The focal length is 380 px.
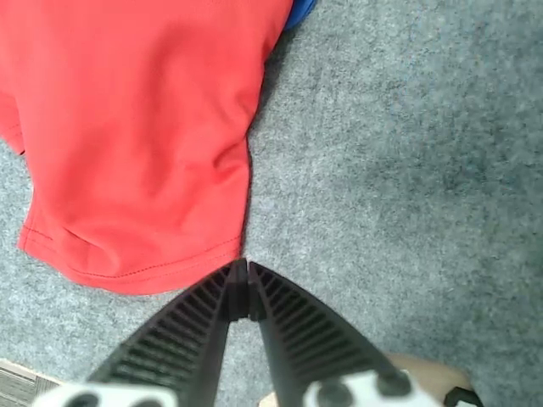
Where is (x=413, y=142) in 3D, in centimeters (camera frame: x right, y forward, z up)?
(8.1, 21.7, 3.5)

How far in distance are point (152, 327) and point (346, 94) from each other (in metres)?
0.174

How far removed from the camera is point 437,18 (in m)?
0.211

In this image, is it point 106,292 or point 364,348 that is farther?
point 106,292

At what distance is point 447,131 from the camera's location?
8.41 inches

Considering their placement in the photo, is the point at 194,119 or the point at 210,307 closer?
the point at 210,307

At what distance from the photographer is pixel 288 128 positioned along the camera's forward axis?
0.751ft

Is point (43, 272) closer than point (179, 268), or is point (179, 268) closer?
point (179, 268)

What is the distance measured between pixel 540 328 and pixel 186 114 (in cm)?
22.7

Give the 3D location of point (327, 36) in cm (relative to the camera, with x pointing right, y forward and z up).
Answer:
(3.3, 22.1, 9.6)

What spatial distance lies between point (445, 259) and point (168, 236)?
0.537 feet

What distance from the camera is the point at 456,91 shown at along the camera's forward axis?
21.2 cm

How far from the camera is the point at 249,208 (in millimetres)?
236

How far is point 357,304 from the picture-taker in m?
0.227

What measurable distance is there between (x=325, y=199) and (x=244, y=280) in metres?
0.118

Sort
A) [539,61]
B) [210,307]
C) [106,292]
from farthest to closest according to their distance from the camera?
[106,292]
[539,61]
[210,307]

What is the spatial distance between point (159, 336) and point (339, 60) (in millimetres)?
185

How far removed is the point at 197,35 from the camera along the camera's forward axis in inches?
7.27

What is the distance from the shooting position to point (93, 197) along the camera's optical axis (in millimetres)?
222

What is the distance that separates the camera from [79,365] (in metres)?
0.264

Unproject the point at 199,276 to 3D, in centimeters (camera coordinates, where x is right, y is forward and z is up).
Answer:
(-4.4, 23.7, -4.5)

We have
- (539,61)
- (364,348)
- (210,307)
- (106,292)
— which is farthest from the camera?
(106,292)
